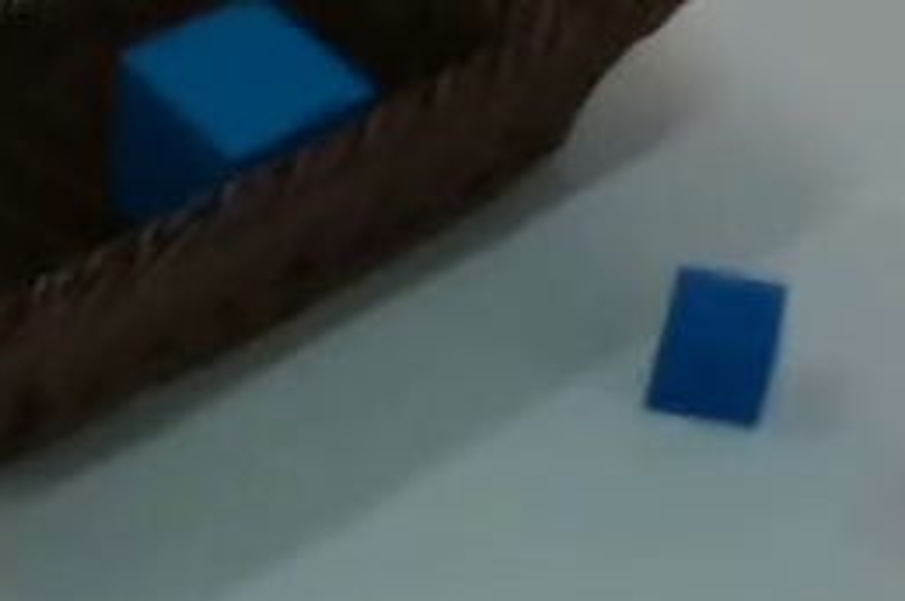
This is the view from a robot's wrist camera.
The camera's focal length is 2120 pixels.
If you stood in front of the camera, facing it, which way, right or left, would you turn your head to look straight at the small blue block at (711, 351)?
Answer: left
Which side of the image centre is crowded by the small blue block at (711, 351), right or left?
Answer: right
